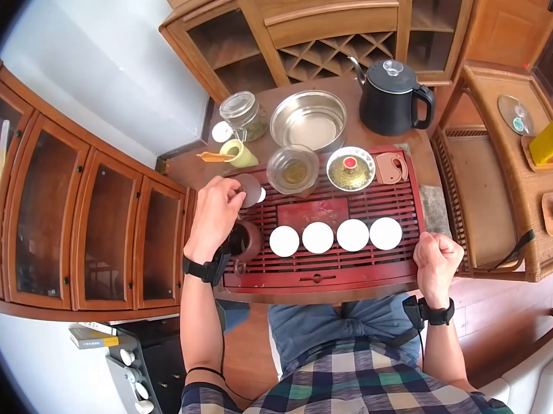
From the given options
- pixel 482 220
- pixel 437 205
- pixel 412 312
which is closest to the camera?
pixel 412 312

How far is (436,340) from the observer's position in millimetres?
274

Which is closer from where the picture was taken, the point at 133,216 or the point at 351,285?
the point at 351,285

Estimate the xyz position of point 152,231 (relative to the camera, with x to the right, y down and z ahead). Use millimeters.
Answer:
(-798, 158, 1283)

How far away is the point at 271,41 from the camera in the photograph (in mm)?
805

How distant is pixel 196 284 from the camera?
32.3 cm

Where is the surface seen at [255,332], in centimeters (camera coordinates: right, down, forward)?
(-13.4, 66.2, 107.9)

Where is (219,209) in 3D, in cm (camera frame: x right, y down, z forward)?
(-8.9, 0.4, 35.0)

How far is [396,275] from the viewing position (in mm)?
360

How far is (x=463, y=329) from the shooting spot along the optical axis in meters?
0.69

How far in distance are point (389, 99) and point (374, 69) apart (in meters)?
0.07

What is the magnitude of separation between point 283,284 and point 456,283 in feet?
3.18

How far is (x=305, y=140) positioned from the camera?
0.51 meters

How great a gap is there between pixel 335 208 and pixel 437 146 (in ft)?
2.56

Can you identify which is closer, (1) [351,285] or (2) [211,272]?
(2) [211,272]

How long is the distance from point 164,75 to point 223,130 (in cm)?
73.9

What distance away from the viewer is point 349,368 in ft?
1.05

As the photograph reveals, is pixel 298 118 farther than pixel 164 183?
No

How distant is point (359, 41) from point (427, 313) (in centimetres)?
123.2

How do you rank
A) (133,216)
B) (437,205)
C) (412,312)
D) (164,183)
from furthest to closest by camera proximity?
1. (164,183)
2. (133,216)
3. (437,205)
4. (412,312)

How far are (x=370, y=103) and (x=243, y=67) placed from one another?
1204mm

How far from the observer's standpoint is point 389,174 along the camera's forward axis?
39.4cm

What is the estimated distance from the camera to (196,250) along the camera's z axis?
1.090ft
